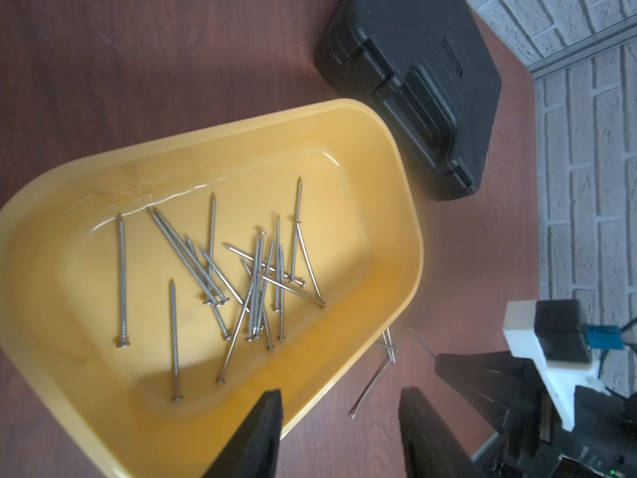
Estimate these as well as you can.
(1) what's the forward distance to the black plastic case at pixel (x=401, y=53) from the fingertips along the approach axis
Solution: 21.9 centimetres
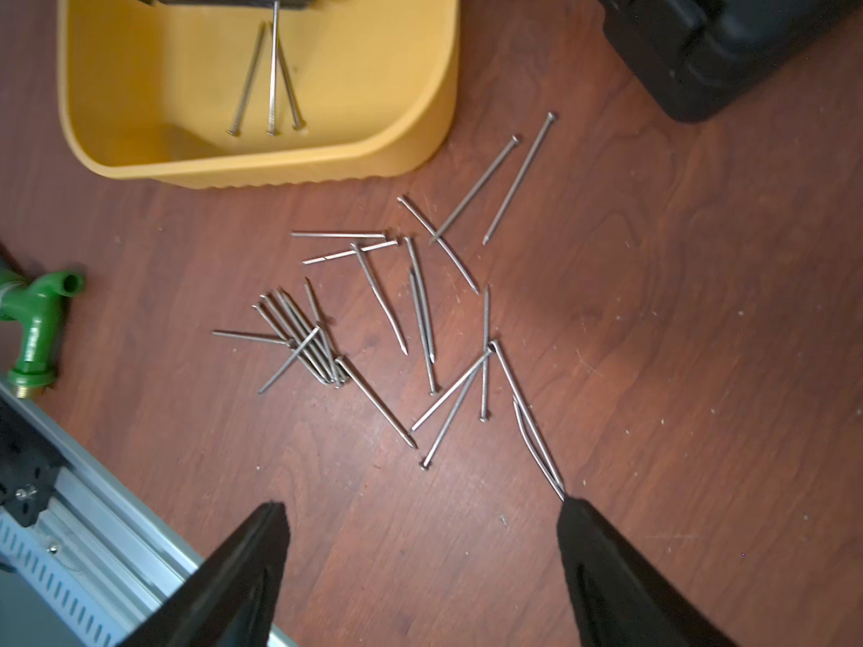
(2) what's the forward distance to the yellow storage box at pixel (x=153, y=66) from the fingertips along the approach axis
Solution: 24.3 centimetres
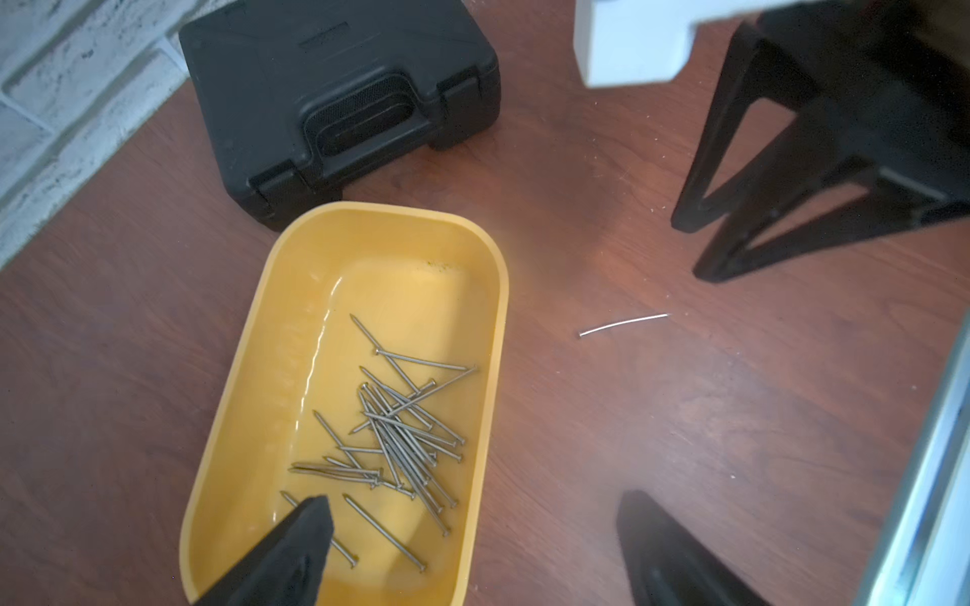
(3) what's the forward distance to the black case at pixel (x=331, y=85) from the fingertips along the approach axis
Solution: 25.1 centimetres
